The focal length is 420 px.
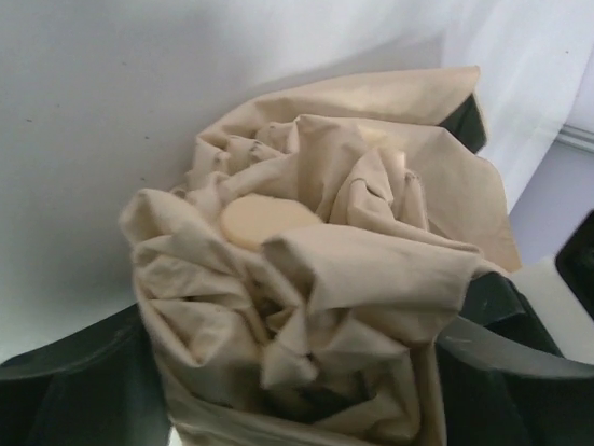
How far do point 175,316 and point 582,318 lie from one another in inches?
6.33

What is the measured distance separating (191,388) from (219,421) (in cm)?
1.0

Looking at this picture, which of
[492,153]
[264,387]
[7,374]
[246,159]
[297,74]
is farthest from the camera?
[492,153]

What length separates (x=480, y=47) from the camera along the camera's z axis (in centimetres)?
27.2

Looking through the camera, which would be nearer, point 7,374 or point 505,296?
point 7,374

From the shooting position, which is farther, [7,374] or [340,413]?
[340,413]

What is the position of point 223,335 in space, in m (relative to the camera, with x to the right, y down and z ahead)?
(-0.014, 0.022, 0.078)

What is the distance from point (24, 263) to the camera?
98 millimetres

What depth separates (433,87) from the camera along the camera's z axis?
0.624ft

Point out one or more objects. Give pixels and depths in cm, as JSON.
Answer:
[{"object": "crumpled canopy", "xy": [313, 282], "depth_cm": 7.4}, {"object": "round tan cap", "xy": [259, 221], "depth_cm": 9.2}]

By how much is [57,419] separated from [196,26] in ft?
0.31

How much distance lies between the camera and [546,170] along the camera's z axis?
2.769 ft

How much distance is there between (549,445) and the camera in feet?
0.17

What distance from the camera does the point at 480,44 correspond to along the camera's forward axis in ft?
0.88

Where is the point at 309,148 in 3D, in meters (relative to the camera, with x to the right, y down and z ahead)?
(0.003, -0.021, 0.116)

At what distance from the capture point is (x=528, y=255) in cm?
81.0

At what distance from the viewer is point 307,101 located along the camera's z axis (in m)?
0.14

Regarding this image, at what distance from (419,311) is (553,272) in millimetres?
127
